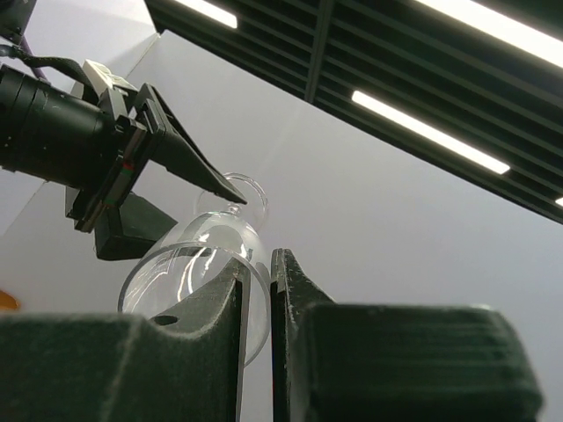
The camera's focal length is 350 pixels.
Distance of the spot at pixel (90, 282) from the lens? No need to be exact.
2 ft
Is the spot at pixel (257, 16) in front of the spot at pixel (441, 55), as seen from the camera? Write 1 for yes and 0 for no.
0
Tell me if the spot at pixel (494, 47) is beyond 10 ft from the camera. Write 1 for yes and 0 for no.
0
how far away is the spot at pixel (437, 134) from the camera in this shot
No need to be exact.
8 ft
